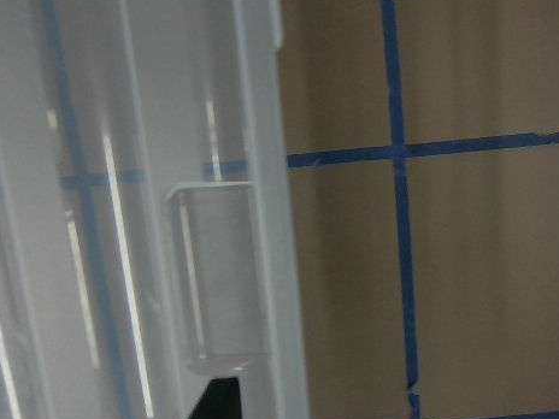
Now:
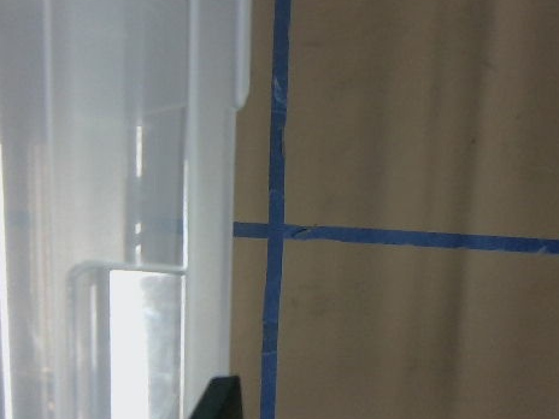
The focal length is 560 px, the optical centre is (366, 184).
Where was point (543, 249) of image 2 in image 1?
[314, 162]
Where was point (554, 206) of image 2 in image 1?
[315, 121]
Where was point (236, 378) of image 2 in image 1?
on the gripper
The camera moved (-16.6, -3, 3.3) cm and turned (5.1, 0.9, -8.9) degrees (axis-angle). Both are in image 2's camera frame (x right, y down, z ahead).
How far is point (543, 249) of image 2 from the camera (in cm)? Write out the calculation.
Same point in image 1: (314, 162)
Lens distortion: small
Corrected for the turn = (314, 162) rotated by (-5.1, -0.9, 8.9) degrees = (305, 203)
Disparity in x = 305 - 543 = -238 px
Pixels from centre = 305 - 366 = -61 px
Depth = (focal length × move right - pixels from centre × move ahead) / disparity = (560 × (-16.6) - (-61) × 3.3) / (-238) = (-9296 - (-201.3)) / (-238) = -9094.7 / (-238) = 38.2 cm
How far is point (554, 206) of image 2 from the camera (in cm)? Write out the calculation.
Same point in image 1: (315, 121)
Lens distortion: small
Corrected for the turn = (315, 121) rotated by (-5.1, -0.9, 8.9) degrees = (313, 163)
Disparity in x = 313 - 554 = -241 px
Pixels from centre = 313 - 366 = -53 px
Depth = (focal length × move right - pixels from centre × move ahead) / disparity = (560 × (-16.6) - (-53) × 3.3) / (-241) = (-9296 - (-174.9)) / (-241) = -9121.1 / (-241) = 37.8 cm
